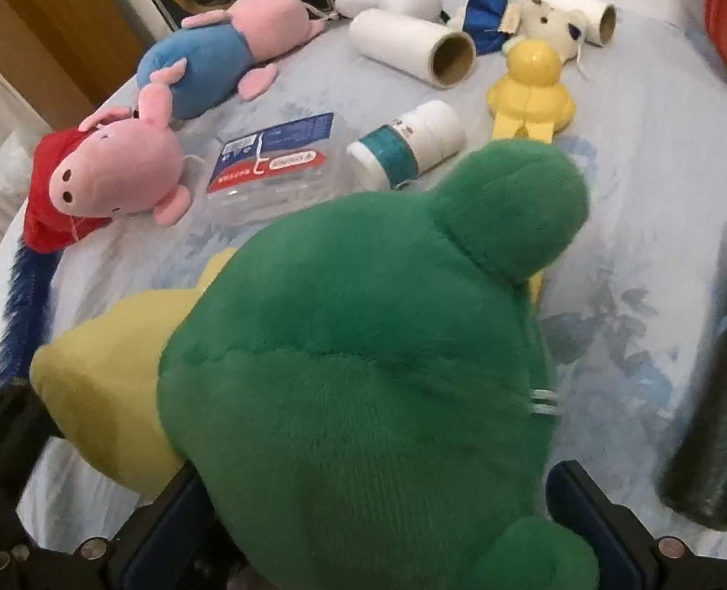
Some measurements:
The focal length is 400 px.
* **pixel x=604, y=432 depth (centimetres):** 12.7
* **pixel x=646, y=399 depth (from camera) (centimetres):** 12.7
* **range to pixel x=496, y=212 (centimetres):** 7.5
